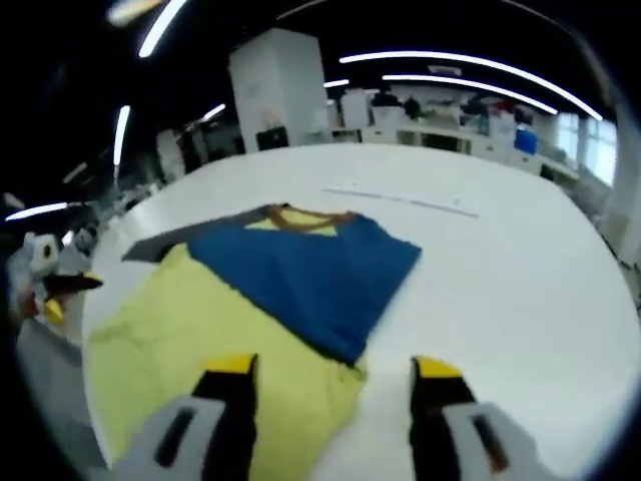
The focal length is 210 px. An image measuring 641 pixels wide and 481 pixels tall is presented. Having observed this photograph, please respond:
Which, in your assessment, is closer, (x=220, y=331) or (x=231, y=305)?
(x=220, y=331)

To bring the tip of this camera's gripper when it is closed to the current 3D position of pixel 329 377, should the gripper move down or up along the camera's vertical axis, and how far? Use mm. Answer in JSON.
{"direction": "down", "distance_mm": 26}

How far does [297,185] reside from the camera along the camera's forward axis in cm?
46.9

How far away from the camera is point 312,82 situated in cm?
229.5

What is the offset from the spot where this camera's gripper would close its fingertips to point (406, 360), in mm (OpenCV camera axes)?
(44, 19, 6)

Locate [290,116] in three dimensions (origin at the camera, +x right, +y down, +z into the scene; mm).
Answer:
(-505, -1846, 2254)

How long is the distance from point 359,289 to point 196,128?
20.169 ft

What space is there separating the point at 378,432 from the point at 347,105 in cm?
256.4

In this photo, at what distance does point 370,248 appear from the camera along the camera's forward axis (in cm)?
23.4

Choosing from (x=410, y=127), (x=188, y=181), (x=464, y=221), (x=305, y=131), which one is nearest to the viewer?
(x=464, y=221)

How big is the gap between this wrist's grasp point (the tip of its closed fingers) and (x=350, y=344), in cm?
1.7

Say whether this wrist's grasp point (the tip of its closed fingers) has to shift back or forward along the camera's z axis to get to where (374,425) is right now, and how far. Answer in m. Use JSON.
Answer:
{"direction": "back", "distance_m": 0.028}

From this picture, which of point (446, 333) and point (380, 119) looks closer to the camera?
point (446, 333)

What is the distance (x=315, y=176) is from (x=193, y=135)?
5.757 meters

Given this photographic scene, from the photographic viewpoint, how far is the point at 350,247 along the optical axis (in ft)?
0.788

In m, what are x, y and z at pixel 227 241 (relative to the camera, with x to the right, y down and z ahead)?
(-0.151, -0.026, 0.285)

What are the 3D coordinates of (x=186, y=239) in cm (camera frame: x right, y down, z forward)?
(-26.8, -3.5, 32.8)

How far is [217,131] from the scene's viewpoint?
12.818 feet

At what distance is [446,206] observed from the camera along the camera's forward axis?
306 mm

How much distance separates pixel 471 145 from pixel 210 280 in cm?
229.1

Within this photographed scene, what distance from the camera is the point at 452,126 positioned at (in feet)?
8.335

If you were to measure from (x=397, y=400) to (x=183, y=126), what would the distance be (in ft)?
20.394

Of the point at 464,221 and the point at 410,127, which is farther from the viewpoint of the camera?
the point at 410,127

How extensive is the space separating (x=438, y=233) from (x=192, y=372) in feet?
1.032

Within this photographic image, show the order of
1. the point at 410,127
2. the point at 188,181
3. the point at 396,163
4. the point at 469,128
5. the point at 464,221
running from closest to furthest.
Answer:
the point at 464,221, the point at 396,163, the point at 188,181, the point at 410,127, the point at 469,128

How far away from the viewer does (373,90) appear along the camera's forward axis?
12.729 ft

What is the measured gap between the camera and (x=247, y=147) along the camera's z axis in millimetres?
2718
